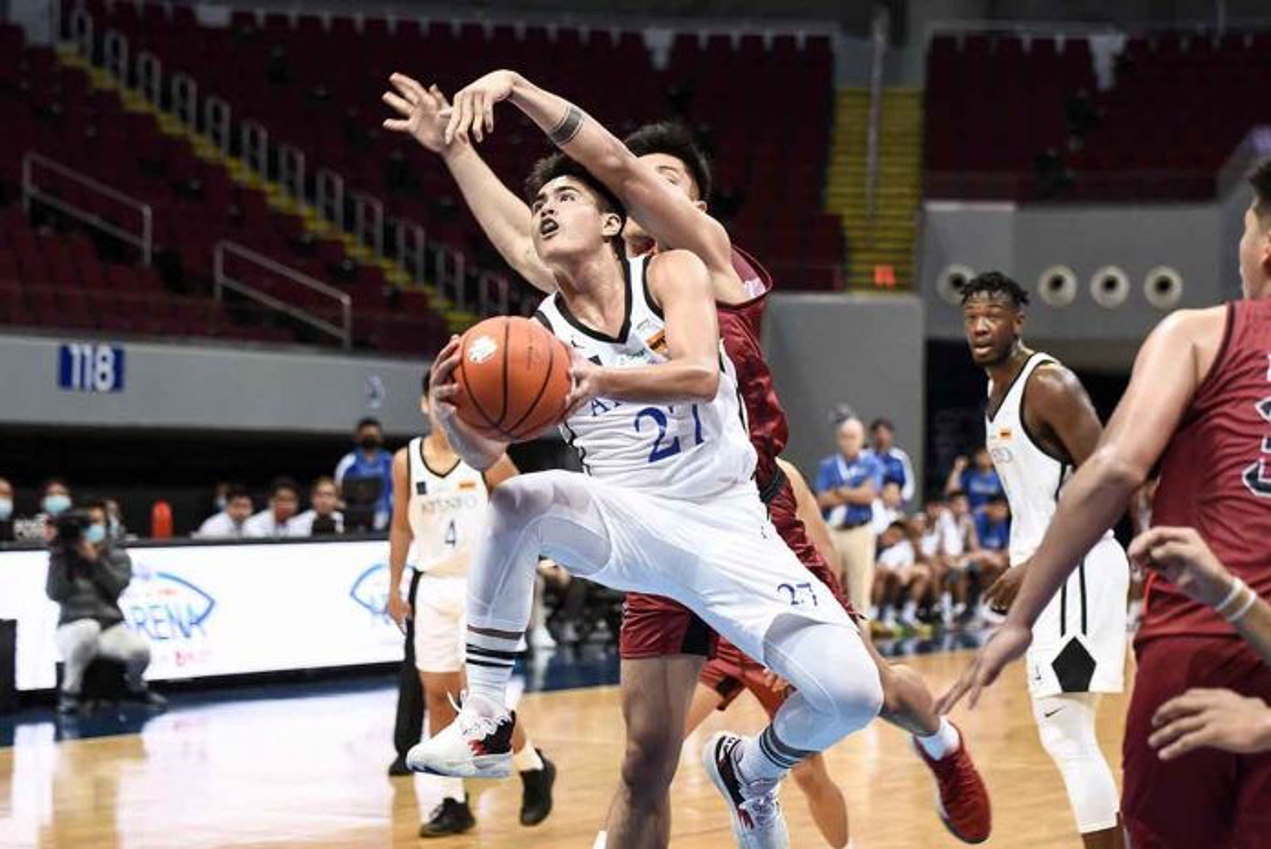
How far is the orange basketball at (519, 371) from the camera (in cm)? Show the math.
Edges: (511, 315), (511, 443)
Actual size: about 29.8 cm
Size in the image = 443 - 315 = 128 px
Focal length: about 1920 px
Distance from the camera = focal length * actual size / size in the image = 1920 * 29.8 / 128 = 447.0 cm
